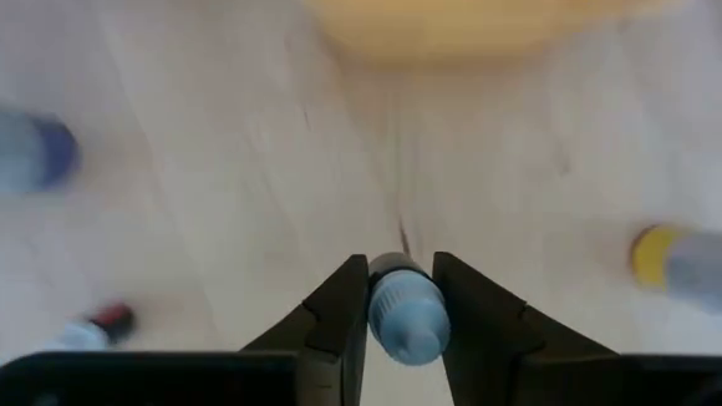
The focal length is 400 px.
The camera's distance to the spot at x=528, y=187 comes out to 20.4 cm.
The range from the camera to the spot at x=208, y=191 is 19.7 cm.
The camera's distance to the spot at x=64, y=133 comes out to 18.6 cm.
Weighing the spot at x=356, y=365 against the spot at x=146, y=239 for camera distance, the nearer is the spot at x=356, y=365.
